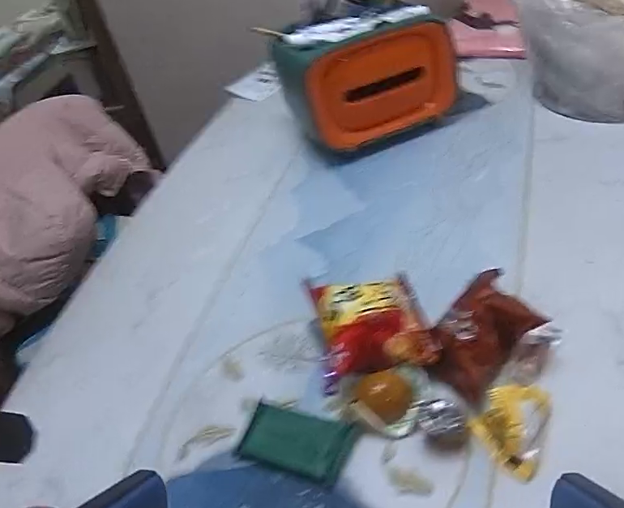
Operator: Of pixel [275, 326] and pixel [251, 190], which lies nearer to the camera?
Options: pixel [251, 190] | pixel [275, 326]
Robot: pixel [275, 326]
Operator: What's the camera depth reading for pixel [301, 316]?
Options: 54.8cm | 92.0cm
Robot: 54.8cm
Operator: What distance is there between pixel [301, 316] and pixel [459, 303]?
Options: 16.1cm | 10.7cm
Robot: 16.1cm
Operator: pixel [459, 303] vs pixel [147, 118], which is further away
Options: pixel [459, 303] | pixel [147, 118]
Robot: pixel [147, 118]
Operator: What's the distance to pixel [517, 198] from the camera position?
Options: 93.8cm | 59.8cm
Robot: 59.8cm
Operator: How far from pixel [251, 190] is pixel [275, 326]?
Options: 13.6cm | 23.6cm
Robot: 23.6cm
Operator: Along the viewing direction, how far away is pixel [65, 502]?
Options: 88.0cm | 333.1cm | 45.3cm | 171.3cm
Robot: 45.3cm
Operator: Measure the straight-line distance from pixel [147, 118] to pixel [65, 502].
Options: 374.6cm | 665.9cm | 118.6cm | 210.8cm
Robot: 118.6cm
